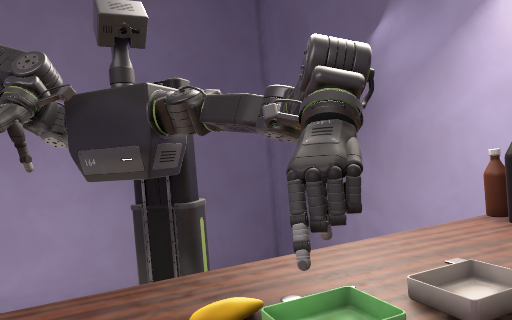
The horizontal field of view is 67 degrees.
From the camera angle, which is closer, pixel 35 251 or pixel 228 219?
pixel 35 251

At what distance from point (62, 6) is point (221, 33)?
1273 millimetres

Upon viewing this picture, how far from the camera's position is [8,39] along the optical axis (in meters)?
2.82

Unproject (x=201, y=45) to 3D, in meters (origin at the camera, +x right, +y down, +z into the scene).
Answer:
(-0.476, -1.000, 3.395)

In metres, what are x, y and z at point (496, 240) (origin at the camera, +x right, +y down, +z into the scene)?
(0.554, 0.185, 0.894)

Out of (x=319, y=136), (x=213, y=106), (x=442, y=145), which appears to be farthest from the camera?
(x=442, y=145)

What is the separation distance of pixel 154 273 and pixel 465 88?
1.53 meters

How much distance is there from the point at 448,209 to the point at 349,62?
5.703ft

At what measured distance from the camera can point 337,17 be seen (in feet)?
8.41

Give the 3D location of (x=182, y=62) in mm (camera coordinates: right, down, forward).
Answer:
(-629, -834, 3325)

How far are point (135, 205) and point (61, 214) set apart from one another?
82.38 inches

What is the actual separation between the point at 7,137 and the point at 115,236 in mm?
1064

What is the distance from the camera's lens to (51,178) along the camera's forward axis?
9.558 feet

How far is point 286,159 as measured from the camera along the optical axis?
3376mm

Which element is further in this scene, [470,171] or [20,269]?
[20,269]

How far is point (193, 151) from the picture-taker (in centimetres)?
117.1

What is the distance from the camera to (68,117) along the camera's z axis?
101.7cm

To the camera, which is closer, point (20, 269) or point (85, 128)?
point (85, 128)

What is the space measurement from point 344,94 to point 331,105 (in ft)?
0.06

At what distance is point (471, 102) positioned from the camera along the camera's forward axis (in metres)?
1.74

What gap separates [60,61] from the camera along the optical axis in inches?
116.14

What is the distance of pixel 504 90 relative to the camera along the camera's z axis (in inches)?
62.82

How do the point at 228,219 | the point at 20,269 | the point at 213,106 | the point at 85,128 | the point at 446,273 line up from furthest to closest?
the point at 228,219 > the point at 20,269 > the point at 85,128 > the point at 213,106 > the point at 446,273
